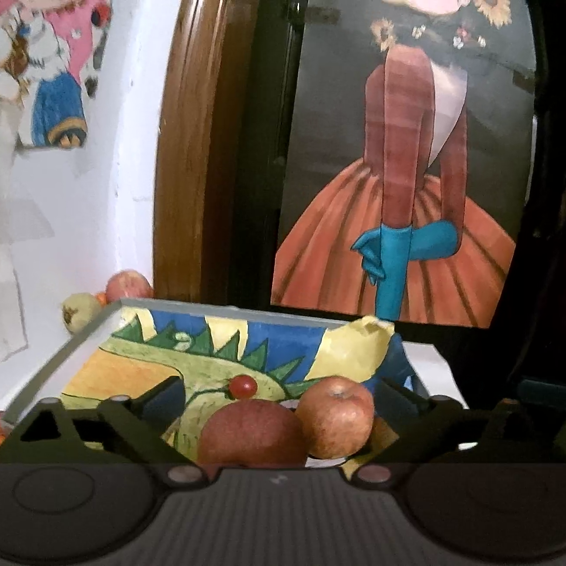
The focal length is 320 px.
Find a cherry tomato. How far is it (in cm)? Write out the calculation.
Position in the image: (241, 385)
Edge pixels: (228, 388), (257, 385)
Size in the image = √((257 − 228)² + (388 − 385)²) = 29 px
True size ≈ 2.7 cm
Distance = focal length × true size / size in the image = 320 × 2.7 / 29 = 29.8 cm
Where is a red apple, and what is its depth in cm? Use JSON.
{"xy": [130, 284], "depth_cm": 41.0}
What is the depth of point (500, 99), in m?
0.522
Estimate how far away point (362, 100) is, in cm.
55.6
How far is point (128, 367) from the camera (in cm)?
31.7
